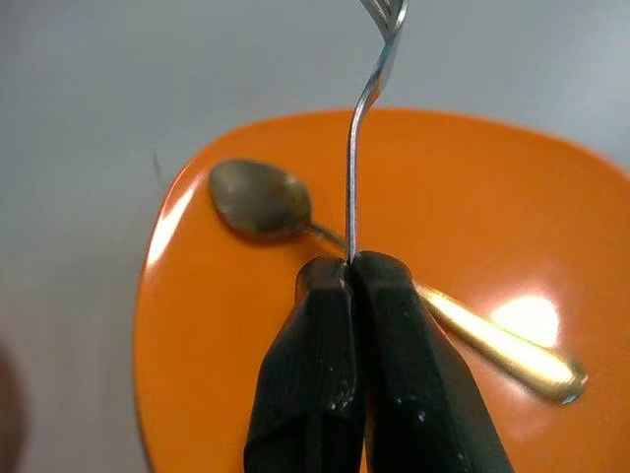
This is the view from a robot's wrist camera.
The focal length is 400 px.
What's the spatial distance between the surface at <467, 345> and the surface at <547, 333>? Measure in cm. Leave out the unit.
=> 3.3
What distance separates the surface at <523, 425> from the camera? Measure in cm. Leave out the unit.
=> 14.9
Which is further off, the surface at <467, 345> or the surface at <430, 342>?
=> surface at <467, 345>
Let me know the depth of the surface at <408, 350>. Measure in cm. Leave out the unit.
=> 6.3
depth of the surface at <357, 267>
Measure in cm. Leave out the unit.
=> 9.1
What's the as-the-crow-flies distance from the surface at <430, 342> to the surface at <523, 425>? Measure in cm. Leave out the unit.
=> 11.5
Distance from camera to the surface at <367, 310>: does it exceed 5.5 cm?
=> yes
Estimate depth: the surface at <547, 333>. Measure in cm. Leave out the unit.
=> 16.4
